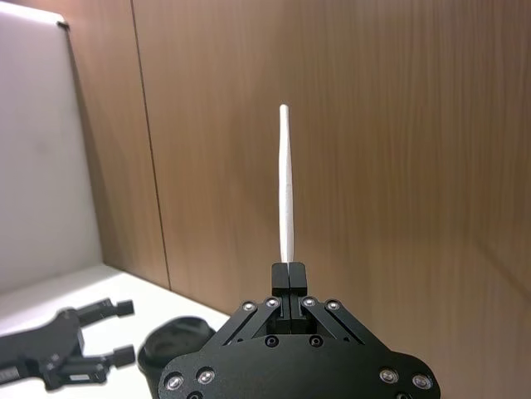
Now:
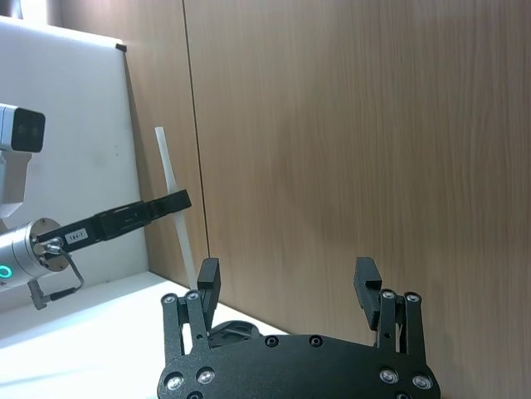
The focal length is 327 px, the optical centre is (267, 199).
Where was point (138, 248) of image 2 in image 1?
[91, 241]
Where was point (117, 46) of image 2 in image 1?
[58, 23]
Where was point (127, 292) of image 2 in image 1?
[79, 286]
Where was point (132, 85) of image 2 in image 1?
[77, 67]
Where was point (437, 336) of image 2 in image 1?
[378, 320]
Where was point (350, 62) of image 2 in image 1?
[297, 55]
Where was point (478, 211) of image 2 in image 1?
[414, 204]
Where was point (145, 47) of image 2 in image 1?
[90, 27]
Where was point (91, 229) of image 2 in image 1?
moved
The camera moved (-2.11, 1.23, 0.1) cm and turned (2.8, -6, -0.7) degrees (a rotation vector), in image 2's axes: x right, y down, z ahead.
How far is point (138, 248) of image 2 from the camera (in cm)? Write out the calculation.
In image 1: (91, 241)
Lens distortion: small
Without the rotation = (91, 241) rotated by (-2.8, 6, 0.7) degrees = (131, 253)
Parallax in x = 131 - 138 = -7 px, too small to triangulate
Depth ~ 95.9 cm
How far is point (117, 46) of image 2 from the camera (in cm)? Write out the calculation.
In image 1: (58, 23)
Lens distortion: small
Without the rotation = (58, 23) rotated by (-2.8, 6, 0.7) degrees = (109, 50)
Parallax in x = 109 - 117 = -8 px, too small to triangulate
Depth ~ 88.0 cm
